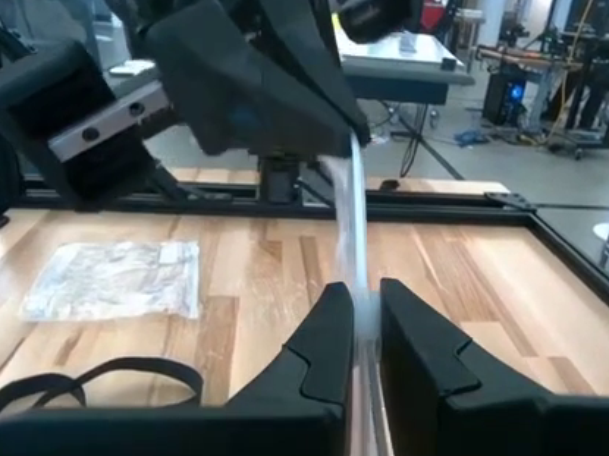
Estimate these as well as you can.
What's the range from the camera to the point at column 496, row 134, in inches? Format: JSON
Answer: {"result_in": 170}
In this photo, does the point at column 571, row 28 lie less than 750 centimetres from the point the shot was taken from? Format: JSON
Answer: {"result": true}
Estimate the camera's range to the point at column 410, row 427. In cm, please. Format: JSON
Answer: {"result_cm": 8}
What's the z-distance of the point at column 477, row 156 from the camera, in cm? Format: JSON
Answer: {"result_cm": 377}
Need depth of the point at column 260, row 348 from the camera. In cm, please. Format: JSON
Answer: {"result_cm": 42}
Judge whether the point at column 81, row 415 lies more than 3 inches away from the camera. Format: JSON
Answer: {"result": false}
